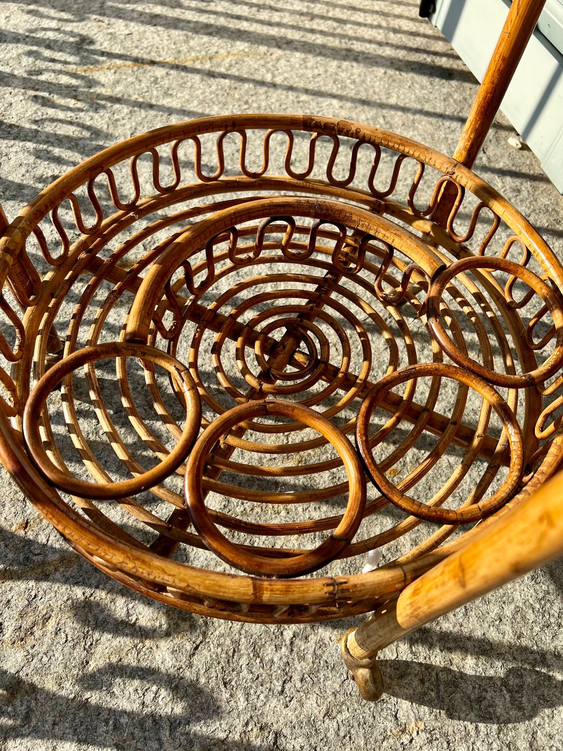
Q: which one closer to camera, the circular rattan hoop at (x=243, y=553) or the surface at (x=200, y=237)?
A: The circular rattan hoop at (x=243, y=553)
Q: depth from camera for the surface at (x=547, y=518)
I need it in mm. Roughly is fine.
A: 380 mm
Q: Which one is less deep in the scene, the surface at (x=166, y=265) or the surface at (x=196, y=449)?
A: The surface at (x=196, y=449)
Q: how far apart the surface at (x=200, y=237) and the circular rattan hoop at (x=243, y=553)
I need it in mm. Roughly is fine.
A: 241 mm
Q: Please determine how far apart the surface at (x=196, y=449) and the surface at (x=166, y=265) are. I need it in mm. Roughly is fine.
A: 158 mm
